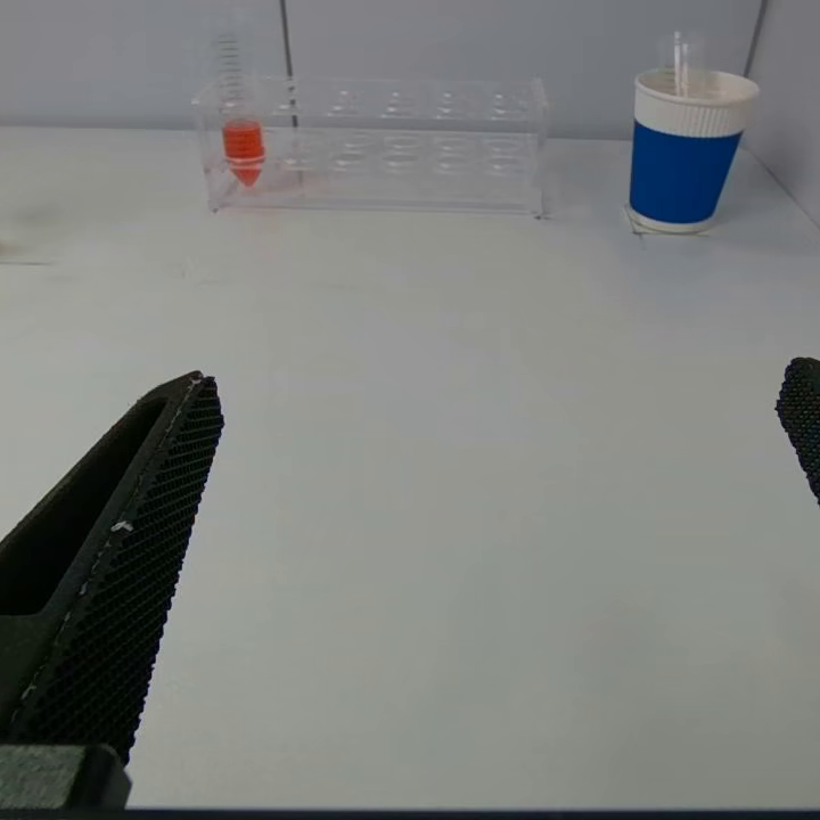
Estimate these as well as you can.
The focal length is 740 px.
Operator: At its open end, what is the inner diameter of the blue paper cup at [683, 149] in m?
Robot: 0.065 m.
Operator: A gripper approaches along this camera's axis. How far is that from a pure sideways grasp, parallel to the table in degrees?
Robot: 38 degrees.
